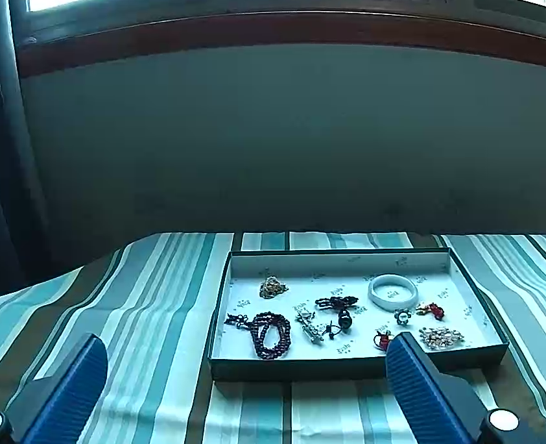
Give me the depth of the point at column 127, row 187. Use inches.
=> ~36.9in.
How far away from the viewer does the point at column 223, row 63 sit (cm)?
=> ~80.9cm.
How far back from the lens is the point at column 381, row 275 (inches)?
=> ~22.6in.
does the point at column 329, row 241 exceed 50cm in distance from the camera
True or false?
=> True.
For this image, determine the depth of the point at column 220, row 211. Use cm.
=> ~96.7cm.
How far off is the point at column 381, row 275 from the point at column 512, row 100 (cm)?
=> ~63.1cm.
